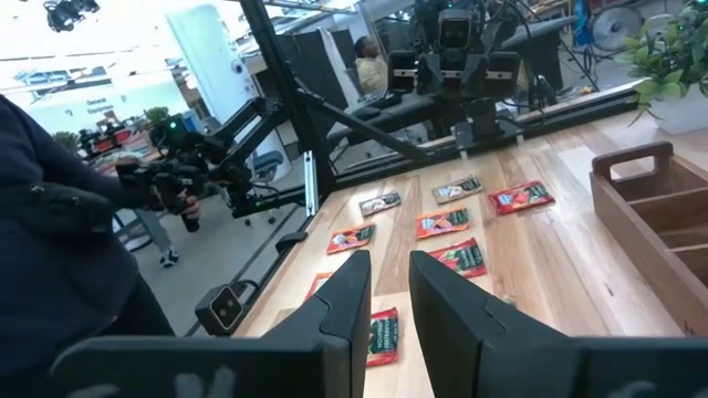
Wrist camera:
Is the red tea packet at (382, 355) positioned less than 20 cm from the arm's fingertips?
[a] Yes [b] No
[b] No
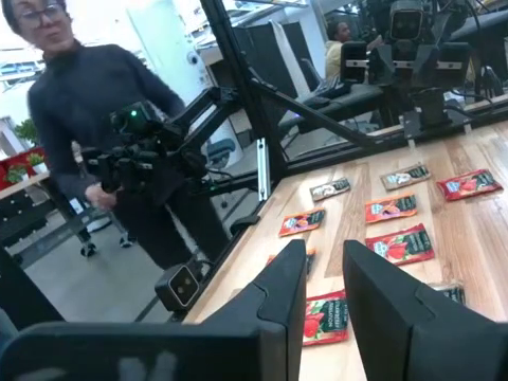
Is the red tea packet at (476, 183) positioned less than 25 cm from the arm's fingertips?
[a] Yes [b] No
[b] No
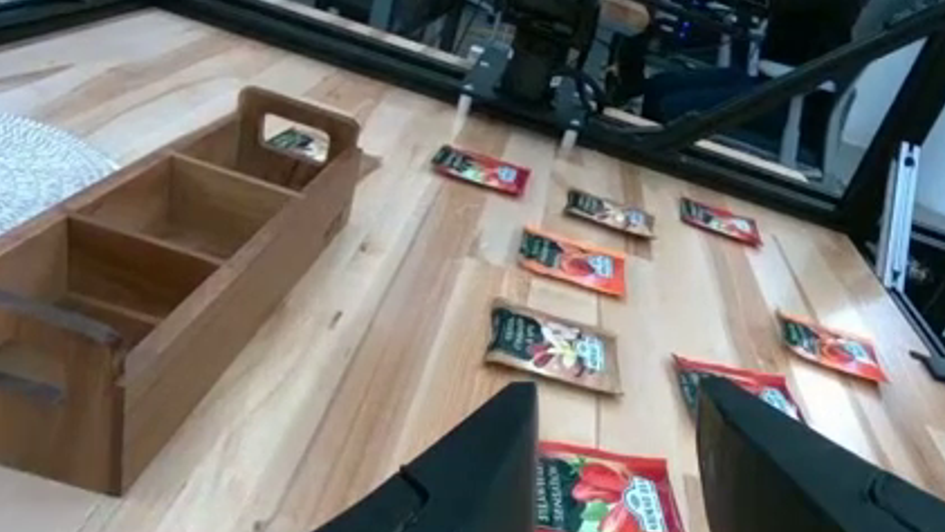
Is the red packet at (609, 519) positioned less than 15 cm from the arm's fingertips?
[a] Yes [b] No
[b] No
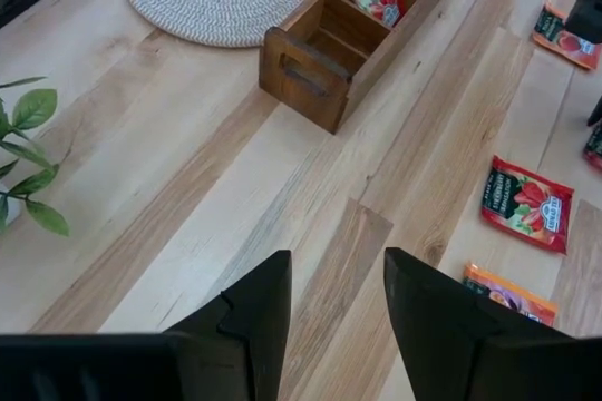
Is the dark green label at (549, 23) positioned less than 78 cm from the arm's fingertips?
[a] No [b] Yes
[b] Yes
